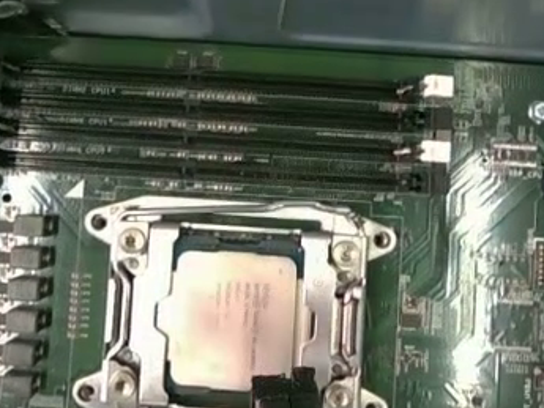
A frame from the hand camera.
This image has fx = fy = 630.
Q: Estimate the camera's range to the point at column 298, row 348.
A: ~20.3 cm
Q: Check whether the distance from the camera to the cpu cover @ column 130, row 317 exceeds 10 cm. Reply YES or NO.
A: YES
Q: Report the depth value at the point at column 461, row 142.
A: ~21.2 cm
Q: Check whether the distance from the camera to the point at column 456, row 65 is below 10 cm. Reply YES or NO.
A: NO
